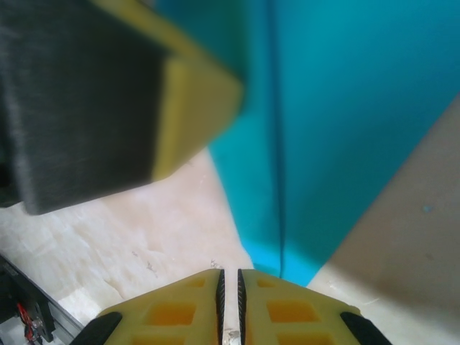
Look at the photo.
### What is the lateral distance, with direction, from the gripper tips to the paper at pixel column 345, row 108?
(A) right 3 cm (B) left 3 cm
A

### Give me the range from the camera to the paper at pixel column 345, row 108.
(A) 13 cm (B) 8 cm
B

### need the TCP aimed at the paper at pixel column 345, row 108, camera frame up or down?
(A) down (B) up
B

